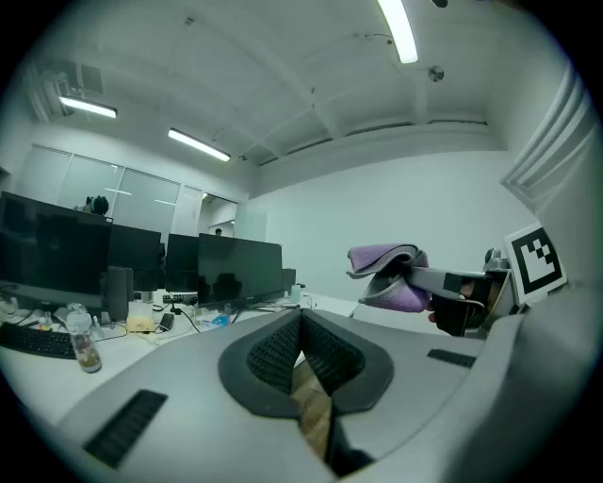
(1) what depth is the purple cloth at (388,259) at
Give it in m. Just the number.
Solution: 0.18
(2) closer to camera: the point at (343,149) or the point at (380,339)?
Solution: point at (380,339)
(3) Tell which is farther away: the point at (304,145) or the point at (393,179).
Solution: point at (304,145)
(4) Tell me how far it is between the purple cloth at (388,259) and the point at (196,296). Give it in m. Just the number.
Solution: 1.15
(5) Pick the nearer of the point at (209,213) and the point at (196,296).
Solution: point at (196,296)
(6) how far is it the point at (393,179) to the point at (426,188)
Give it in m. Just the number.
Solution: 0.49
